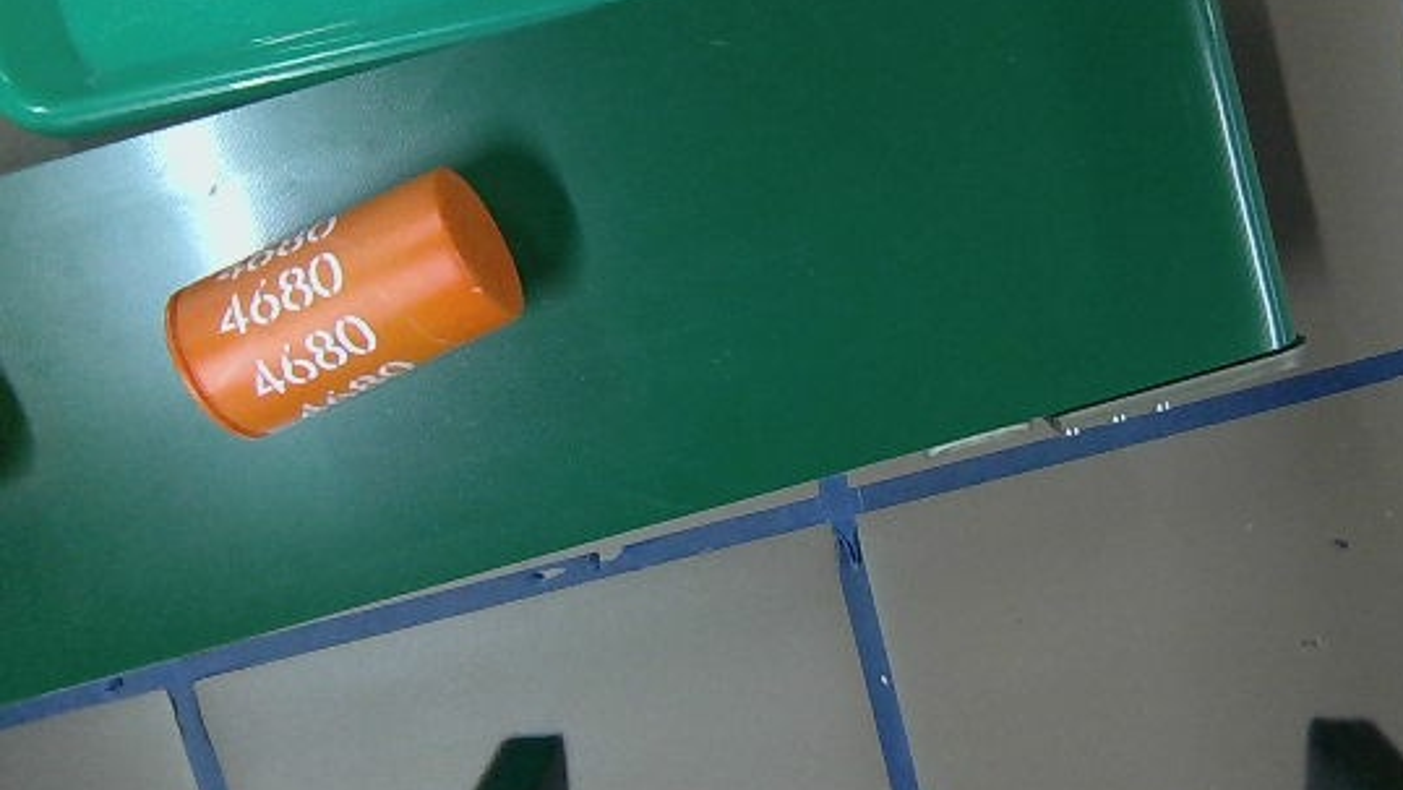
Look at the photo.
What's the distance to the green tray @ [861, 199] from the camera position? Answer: 350 mm
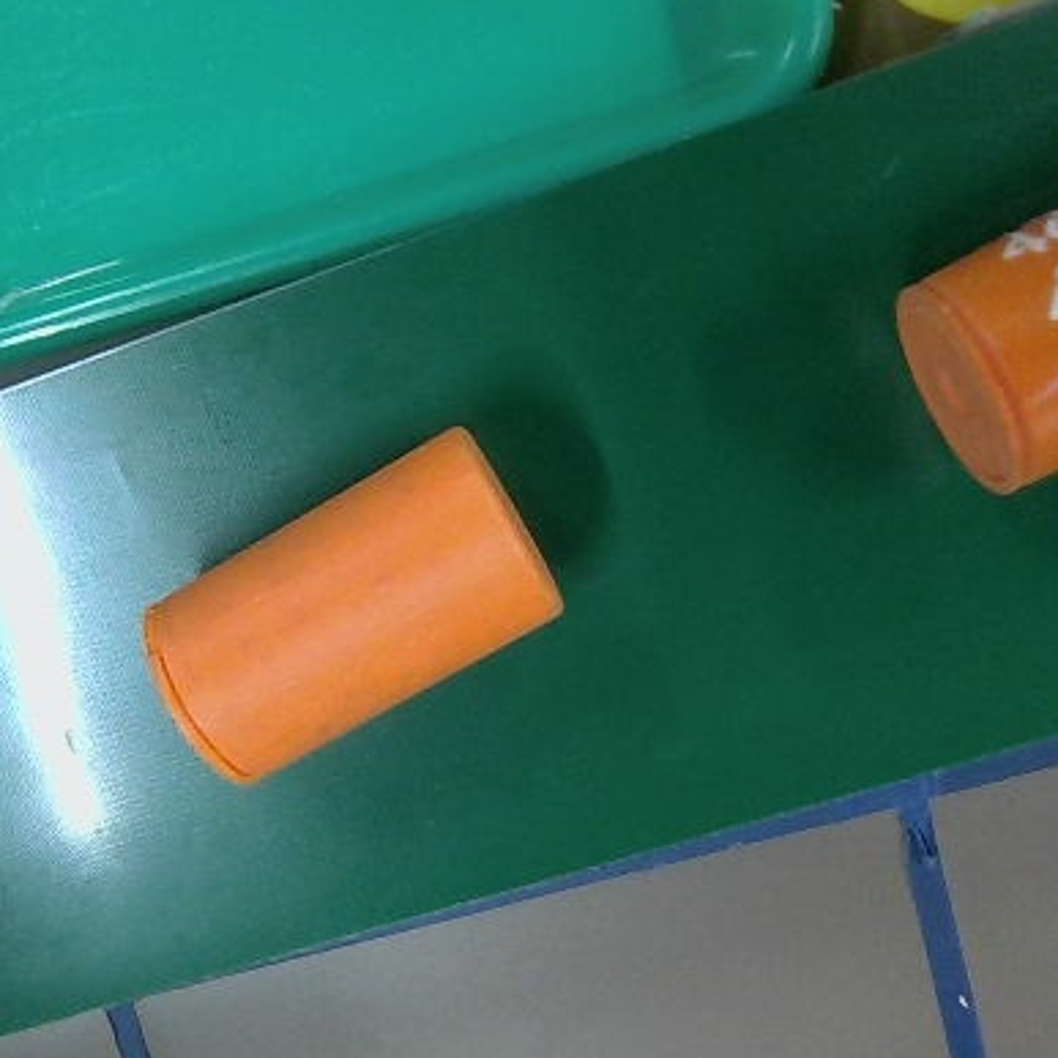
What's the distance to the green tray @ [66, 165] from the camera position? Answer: 350 mm
